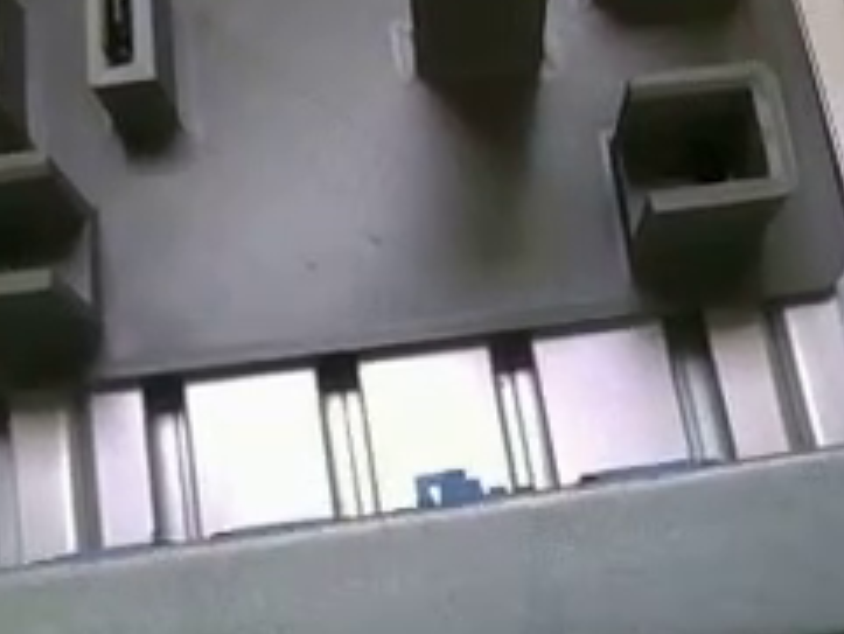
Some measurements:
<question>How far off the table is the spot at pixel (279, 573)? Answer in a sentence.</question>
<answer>It's 17.3 cm up.</answer>
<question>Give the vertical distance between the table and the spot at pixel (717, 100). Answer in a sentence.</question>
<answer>Its height is 3.9 cm.</answer>
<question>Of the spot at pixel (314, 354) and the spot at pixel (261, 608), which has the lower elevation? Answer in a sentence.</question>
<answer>It's the spot at pixel (314, 354).</answer>
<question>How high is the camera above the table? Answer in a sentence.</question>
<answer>The camera is at 30.2 cm.</answer>
